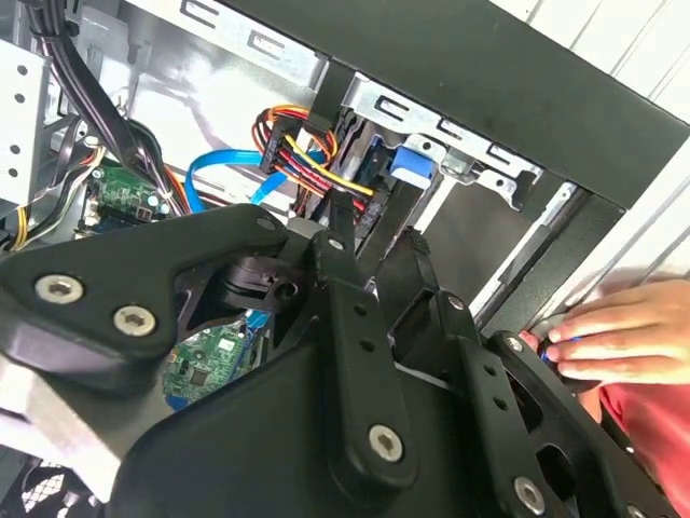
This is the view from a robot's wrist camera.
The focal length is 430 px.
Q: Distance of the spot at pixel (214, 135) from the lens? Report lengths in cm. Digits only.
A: 32.1
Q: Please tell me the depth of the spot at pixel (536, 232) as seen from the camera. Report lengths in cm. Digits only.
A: 18.0
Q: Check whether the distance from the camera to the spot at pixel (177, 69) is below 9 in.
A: No.
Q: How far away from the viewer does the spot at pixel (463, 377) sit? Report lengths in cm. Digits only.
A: 8.9
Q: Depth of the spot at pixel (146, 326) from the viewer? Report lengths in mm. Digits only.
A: 66
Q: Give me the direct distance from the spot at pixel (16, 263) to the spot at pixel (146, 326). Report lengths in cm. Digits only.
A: 2.2
